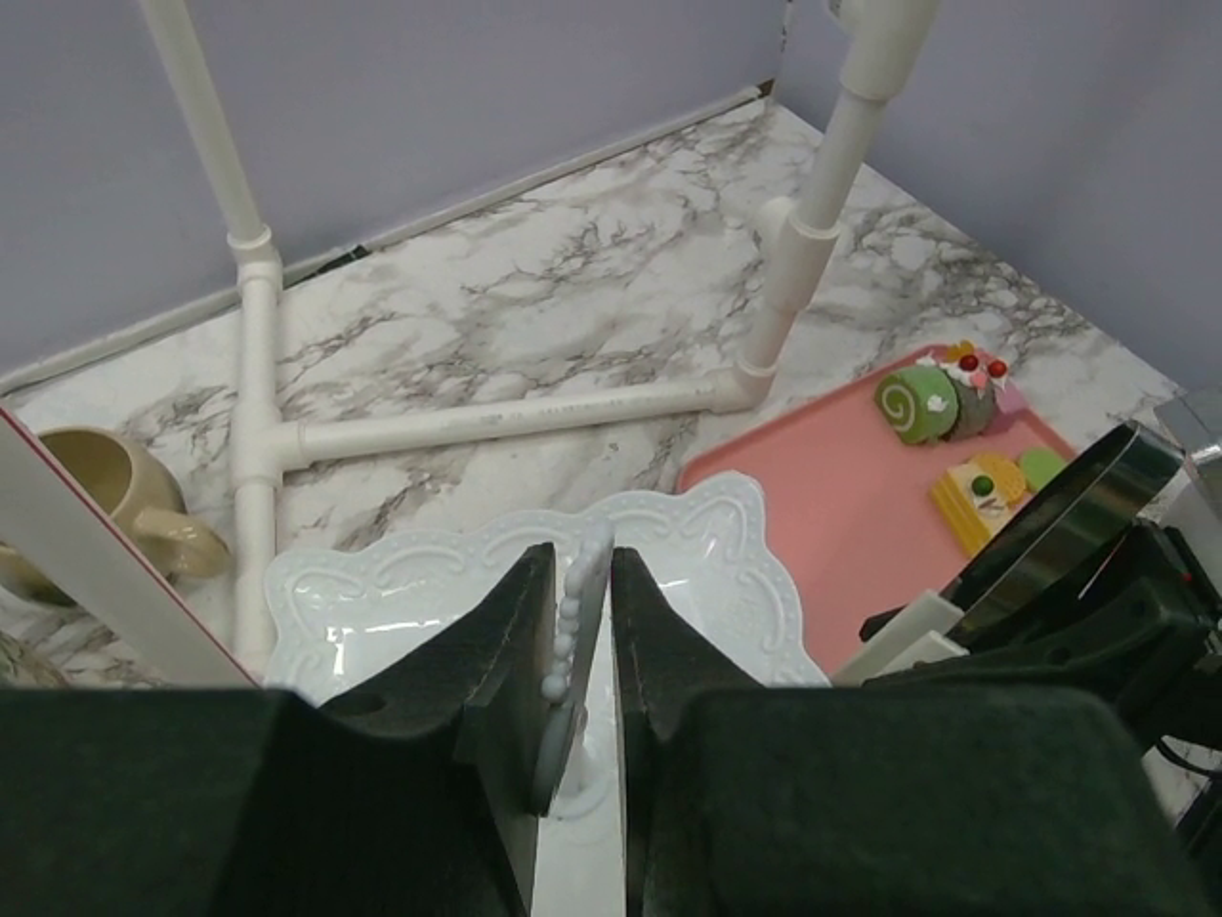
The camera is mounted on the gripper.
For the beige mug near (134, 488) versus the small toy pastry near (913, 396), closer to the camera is the beige mug.
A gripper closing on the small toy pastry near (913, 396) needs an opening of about 5.5cm.
